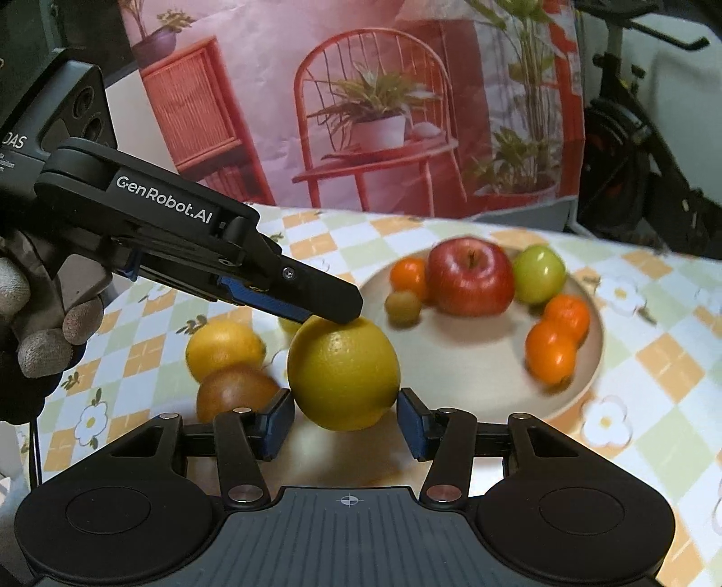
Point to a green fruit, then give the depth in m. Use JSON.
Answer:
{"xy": [539, 276], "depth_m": 0.226}

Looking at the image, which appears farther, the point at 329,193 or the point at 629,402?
the point at 329,193

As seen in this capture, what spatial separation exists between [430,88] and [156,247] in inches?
34.67

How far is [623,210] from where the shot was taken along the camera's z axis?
84.4 centimetres

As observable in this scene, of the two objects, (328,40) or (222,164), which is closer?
(328,40)

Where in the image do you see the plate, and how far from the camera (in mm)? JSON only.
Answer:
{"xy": [451, 361], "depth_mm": 232}

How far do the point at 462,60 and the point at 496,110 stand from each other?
18.0 centimetres

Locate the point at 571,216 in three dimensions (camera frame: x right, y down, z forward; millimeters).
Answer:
(856, -379, 1032)

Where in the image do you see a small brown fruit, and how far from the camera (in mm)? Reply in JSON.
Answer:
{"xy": [403, 307], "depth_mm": 262}

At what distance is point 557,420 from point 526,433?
13.9 centimetres

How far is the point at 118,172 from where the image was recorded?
7.9 centimetres

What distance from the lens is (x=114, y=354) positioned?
0.350m

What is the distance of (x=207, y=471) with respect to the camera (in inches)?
8.12

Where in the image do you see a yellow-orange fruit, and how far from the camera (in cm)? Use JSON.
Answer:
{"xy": [224, 350], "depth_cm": 23.5}

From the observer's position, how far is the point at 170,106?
0.626 metres

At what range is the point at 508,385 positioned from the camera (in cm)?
20.4

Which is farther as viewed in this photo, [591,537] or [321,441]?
[321,441]

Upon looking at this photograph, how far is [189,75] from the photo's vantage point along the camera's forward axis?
0.590 meters

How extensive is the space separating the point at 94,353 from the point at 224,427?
41.5 centimetres

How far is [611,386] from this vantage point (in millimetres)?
177

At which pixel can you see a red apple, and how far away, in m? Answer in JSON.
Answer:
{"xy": [472, 278], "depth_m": 0.219}

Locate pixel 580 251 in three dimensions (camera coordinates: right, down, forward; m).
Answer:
(0.256, -0.070, 0.297)
